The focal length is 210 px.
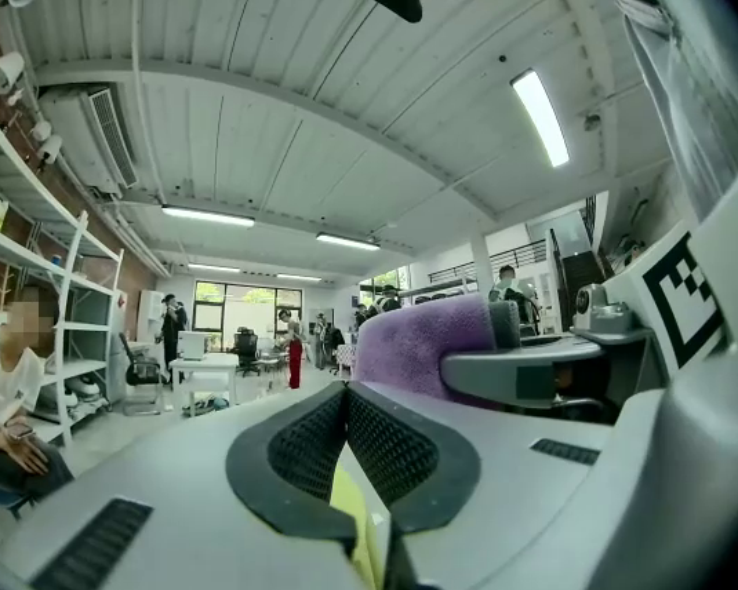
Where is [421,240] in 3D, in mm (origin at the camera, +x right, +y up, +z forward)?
(1206, 1226, 4592)

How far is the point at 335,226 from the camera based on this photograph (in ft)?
12.380

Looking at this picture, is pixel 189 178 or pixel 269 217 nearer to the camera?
pixel 189 178

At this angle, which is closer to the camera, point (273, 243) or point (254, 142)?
point (254, 142)

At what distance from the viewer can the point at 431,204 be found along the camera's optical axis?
3177mm

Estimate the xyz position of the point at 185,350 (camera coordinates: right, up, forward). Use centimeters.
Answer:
(-175.9, -58.6, 154.4)

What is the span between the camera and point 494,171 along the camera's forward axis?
2415 millimetres

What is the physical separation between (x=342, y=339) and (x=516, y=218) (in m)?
4.719

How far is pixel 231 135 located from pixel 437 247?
460.0 cm

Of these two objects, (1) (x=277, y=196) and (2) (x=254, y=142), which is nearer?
(2) (x=254, y=142)

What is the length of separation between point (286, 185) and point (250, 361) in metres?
4.566

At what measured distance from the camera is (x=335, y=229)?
379.5 cm

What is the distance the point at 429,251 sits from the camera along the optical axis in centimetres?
500.3

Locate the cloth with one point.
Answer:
(426, 343)

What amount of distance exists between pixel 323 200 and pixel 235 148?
146.6 centimetres

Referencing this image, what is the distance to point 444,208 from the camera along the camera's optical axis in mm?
3311

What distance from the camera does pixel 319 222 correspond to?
356.4 centimetres

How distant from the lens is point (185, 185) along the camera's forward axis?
1969mm
